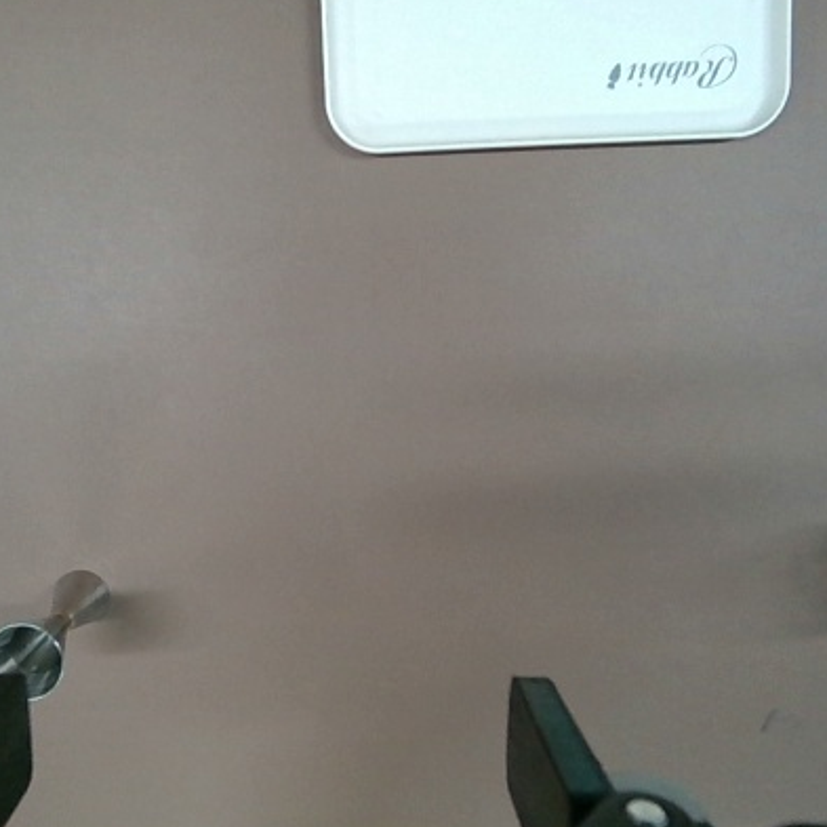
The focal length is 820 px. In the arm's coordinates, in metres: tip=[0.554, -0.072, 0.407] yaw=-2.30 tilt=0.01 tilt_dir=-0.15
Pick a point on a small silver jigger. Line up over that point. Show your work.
Small silver jigger: at (26, 649)
Going straight down, the gripper lands at: (308, 457)
Gap right in the picture ≈ -0.170 m
Gap up in the picture ≈ -0.100 m
Picture right, in the arm's axes = (cos(yaw), sin(yaw)) = (cos(-2.30), sin(-2.30)) = (-0.666, -0.746)
Picture up, in the arm's axes = (-sin(yaw), cos(yaw)) = (0.746, -0.666)
Move = gap right × picture right + gap up × picture up = -0.170 × (-0.666, -0.746) + (-0.100) × (0.746, -0.666) = (0.039, 0.193) m
New position = tip + move = (0.554, -0.072) + (0.039, 0.193) = (0.593, 0.121) m
Distance to move = √(0.039² + 0.193²) = 0.197 m
Lined up before moving (within 0.02 m)? 0.197 ≥ 0.02, so no
